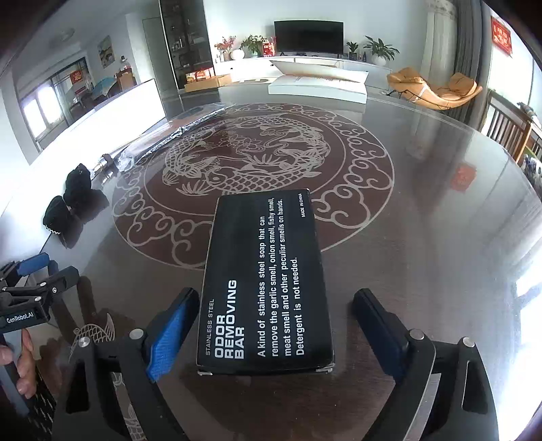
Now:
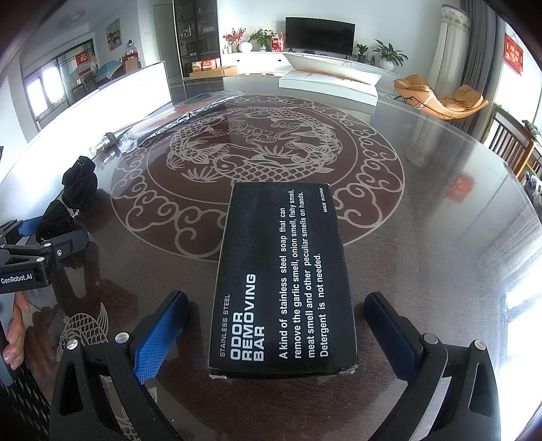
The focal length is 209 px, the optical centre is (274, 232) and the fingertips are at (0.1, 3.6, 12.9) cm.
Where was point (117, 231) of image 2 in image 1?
[119, 248]
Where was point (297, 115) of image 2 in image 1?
[286, 121]
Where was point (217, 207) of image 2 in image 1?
[209, 219]
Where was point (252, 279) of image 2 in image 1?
[233, 284]
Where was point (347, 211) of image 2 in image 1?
[334, 213]
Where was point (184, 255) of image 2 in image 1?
[180, 265]
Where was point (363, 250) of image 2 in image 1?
[351, 250]
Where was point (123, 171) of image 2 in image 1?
[123, 189]
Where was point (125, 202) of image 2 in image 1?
[126, 219]
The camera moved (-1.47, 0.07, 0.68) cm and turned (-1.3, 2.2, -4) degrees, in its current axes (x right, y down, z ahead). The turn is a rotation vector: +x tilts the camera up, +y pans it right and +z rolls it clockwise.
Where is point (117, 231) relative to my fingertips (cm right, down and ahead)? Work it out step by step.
Match in image 1: (119, 248)
Lens distortion: too large to triangulate
Estimated depth ≈ 14.7 cm
Right of the camera ≈ -13.9 cm
Down from the camera ≈ -0.1 cm
From the fingertips = (right, down, depth) - fingertips = (-13.9, -0.1, 14.7) - (0.1, 3.6, 12.9) = (-14.0, -3.7, 1.8) cm
Is that point where the fingertips would close? no
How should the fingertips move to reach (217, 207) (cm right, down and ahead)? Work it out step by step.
Match in image 1: (209, 219)
Lens distortion: small
Without the rotation = (209, 219) rotated by (1.3, -2.2, 4) degrees = (201, 209)
Parallax in x = 201 - 217 = -16 px
Pixels from centre = 201 - 274 = -73 px
Depth = (focal length * move right - pixels from centre * move ahead) / parallax = (209 * (-1.47) - (-73) * 0.68) / (-16) = (-307.23 - (-49.64)) / (-16) = -257.59 / (-16) = 16.1 cm
Right of the camera = (x - centre x) * depth / focal length = (217 - 274) * 16.1 / 209 = -4.4 cm
Down from the camera = (y - centre y) * depth / focal length = (207 - 232) * 16.1 / 209 = -1.9 cm
From the fingertips = (right, down, depth) - fingertips = (-4.4, -1.9, 16.1) - (0.1, 3.6, 12.9) = (-4.5, -5.5, 3.2) cm
Is that point where the fingertips would close? no
